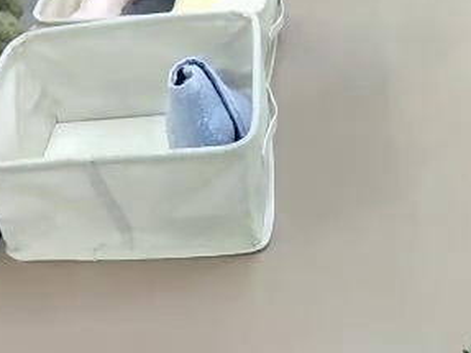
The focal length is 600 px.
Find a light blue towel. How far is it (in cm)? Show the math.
Pixel: (207, 114)
Edges: (208, 66), (208, 145)
Size in pixels = 145 − 66 = 79 px
True size ≈ 6.6 cm
Depth = focal length × true size ÷ size in pixels = 600 × 6.6 ÷ 79 = 50.1 cm
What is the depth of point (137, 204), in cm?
52.7
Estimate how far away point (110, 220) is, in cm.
54.8
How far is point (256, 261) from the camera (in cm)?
57.3
